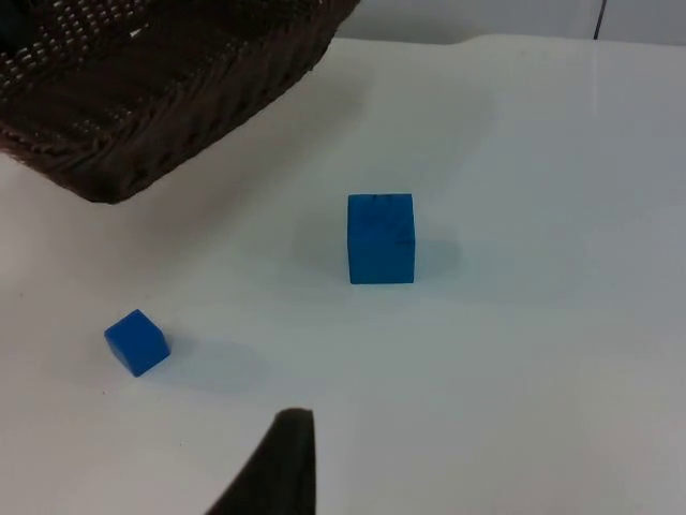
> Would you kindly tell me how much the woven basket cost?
Sorry, the photo can't show its price.
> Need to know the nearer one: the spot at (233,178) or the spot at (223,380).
the spot at (223,380)
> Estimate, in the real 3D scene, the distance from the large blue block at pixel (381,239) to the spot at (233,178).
190mm
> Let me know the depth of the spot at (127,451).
426mm
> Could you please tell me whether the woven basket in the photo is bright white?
No, the basket is dark brown.
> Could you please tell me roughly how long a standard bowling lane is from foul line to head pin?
About 18 metres (60 feet).
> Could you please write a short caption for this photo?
Blue blocks and a basket on a white surface
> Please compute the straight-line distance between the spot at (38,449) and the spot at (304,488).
394mm
